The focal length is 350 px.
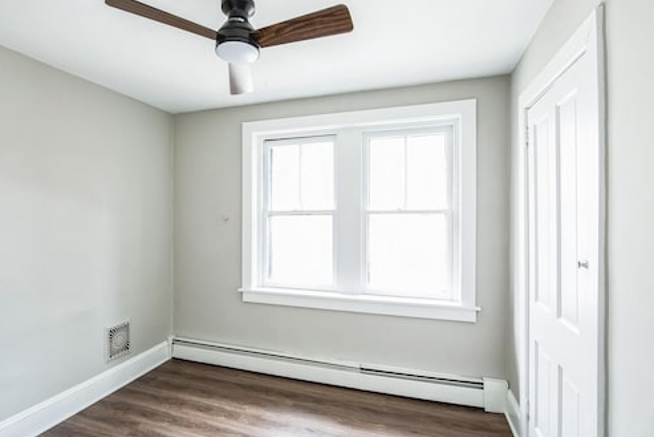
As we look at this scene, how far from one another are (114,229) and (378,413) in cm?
245

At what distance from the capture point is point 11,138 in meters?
1.98

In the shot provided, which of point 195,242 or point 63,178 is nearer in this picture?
point 63,178

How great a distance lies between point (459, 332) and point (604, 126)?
1812 millimetres

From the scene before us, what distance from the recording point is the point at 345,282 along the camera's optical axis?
117 inches

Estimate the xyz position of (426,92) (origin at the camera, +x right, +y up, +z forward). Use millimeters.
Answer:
(740, 958, 2735)

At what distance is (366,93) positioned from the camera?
9.37 feet

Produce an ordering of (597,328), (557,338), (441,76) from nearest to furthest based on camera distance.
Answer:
(597,328)
(557,338)
(441,76)

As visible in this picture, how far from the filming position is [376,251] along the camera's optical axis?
2995 mm

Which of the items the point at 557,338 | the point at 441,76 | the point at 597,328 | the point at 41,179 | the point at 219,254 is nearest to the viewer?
the point at 597,328

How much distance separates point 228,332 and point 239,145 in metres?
1.73

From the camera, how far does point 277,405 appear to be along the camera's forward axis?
2558 mm

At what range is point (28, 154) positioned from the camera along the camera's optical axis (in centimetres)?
208

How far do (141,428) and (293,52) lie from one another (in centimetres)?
259

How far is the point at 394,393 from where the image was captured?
2.76 m

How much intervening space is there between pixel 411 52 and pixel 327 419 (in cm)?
246

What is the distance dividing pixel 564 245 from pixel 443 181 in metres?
1.27

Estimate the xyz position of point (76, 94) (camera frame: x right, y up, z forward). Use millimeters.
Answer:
(-1813, 888, 2393)

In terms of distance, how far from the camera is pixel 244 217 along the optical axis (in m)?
3.16

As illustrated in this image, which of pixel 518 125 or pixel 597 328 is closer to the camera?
pixel 597 328

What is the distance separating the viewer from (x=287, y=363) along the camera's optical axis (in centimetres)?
301

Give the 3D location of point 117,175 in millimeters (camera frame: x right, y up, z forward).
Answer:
(-1715, 346, 2734)

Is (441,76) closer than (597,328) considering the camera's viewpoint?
No
